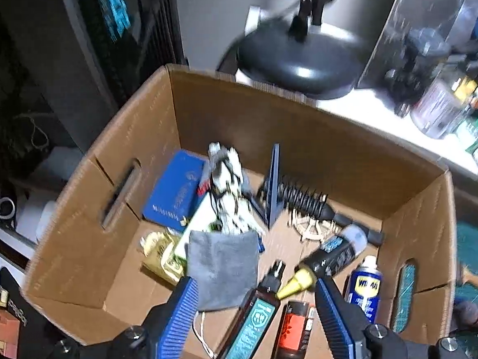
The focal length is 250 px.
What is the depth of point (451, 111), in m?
0.210
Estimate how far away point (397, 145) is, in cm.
23.0
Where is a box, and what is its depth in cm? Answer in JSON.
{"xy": [102, 238], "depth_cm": 23.6}
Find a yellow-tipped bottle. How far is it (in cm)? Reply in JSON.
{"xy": [326, 259], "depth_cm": 28.6}
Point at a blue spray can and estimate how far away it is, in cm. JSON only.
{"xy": [365, 292], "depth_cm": 27.7}
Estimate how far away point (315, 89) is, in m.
0.240
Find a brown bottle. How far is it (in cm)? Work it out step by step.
Pixel: (252, 327)
Opposite edges: (239, 308), (270, 325)
Span in the image = √((270 - 239)² + (325 - 308)²) = 35 px
Real span ≈ 3.8 cm
Distance from the camera = focal length × real span / span in the image = 250 × 3.8 / 35 = 27.1 cm
